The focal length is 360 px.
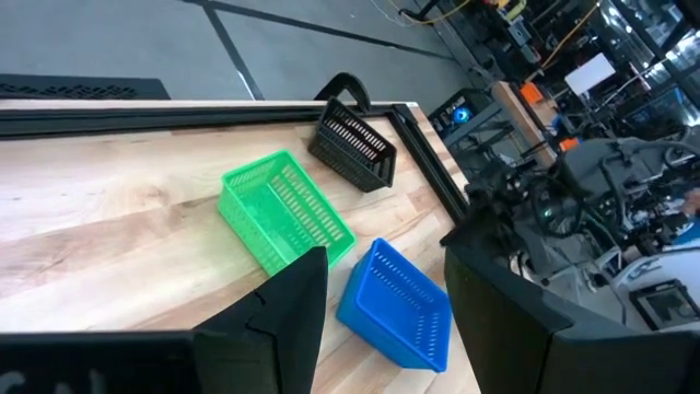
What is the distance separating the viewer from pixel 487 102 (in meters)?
2.90

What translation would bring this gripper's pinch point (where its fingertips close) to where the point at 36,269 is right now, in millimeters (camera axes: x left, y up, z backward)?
(265, -36, -173)

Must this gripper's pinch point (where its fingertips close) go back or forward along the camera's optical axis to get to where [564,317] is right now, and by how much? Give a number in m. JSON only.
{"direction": "back", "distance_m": 0.047}

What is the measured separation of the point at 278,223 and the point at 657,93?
13.626 ft

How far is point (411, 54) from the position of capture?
3.90 m

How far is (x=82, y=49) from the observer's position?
1.32 m

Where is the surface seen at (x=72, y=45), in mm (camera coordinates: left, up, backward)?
(1045, 578, -1304)

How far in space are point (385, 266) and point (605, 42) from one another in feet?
15.19

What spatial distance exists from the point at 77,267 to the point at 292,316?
1.064 ft

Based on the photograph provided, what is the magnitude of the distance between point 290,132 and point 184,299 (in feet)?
1.02

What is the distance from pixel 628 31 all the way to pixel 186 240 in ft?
16.04

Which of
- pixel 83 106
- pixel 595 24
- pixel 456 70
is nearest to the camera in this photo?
pixel 83 106

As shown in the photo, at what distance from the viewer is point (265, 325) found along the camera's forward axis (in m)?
0.06

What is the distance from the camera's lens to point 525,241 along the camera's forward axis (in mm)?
415

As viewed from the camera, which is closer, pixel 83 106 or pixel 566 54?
pixel 83 106

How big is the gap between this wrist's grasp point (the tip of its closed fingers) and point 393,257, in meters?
0.39

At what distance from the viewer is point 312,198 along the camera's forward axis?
18.45 inches

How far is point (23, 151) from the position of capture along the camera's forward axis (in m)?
0.32

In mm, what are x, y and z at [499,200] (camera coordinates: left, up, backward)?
(-187, 0, -454)

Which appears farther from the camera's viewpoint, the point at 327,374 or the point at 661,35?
the point at 661,35

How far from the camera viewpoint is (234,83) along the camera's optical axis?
179.4 cm

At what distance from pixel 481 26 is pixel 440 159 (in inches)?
183.22

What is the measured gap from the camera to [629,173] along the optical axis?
383 millimetres

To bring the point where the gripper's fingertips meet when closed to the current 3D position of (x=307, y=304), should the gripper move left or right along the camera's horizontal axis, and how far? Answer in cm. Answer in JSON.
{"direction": "left", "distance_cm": 2.0}

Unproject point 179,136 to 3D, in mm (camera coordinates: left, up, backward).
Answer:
(212, 79, -430)

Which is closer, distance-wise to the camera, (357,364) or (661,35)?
(357,364)

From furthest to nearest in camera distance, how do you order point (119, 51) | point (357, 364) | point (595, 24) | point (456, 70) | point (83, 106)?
point (456, 70) → point (595, 24) → point (119, 51) → point (357, 364) → point (83, 106)
